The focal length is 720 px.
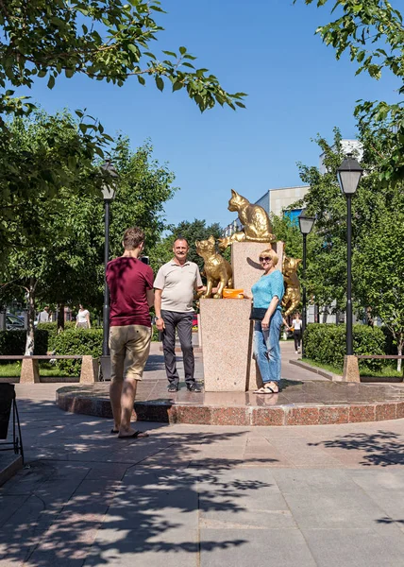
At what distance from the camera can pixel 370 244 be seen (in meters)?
18.6

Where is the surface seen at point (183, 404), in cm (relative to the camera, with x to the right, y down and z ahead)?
(-21, 137, 809)

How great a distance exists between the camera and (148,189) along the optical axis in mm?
26828

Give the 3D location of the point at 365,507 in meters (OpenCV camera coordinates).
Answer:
(1.01, 1.38, 4.41)

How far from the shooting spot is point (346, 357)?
48.3 feet

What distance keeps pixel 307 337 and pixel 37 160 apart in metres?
18.3

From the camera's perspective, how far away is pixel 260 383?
9.96 m

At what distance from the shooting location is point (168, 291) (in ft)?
30.0

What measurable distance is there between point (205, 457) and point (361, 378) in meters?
10.8

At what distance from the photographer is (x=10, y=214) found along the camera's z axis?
6.16 meters

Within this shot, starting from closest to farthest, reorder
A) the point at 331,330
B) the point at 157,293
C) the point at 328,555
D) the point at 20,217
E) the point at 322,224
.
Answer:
1. the point at 328,555
2. the point at 20,217
3. the point at 157,293
4. the point at 331,330
5. the point at 322,224

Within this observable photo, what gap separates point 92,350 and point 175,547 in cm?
1416

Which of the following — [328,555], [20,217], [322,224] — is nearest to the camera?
[328,555]

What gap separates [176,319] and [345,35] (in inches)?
162

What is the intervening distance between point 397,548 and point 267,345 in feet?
17.8

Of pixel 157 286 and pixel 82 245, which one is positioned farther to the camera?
pixel 82 245

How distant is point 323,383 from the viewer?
454 inches

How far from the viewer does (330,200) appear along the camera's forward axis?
26922mm

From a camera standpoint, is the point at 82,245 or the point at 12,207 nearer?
the point at 12,207

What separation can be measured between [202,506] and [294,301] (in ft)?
54.0

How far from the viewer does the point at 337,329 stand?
18.5 meters

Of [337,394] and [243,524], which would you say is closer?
[243,524]

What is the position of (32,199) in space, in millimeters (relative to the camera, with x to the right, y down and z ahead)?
(-1458, -719, 6164)
